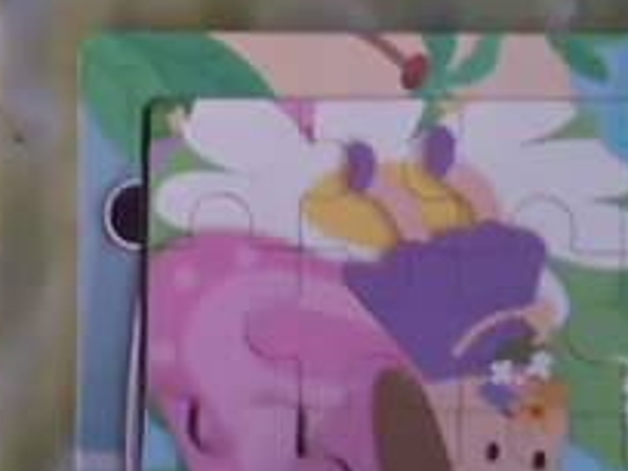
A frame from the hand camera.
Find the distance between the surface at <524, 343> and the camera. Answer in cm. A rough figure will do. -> About 28 centimeters from the camera.
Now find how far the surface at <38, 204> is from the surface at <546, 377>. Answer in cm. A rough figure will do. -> Looks like 10 centimeters.
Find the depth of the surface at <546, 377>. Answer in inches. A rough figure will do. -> About 11 inches.
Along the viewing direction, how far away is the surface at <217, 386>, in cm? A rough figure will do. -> About 27 centimeters.
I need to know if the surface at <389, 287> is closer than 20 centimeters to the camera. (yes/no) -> no
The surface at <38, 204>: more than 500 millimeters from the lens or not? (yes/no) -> no
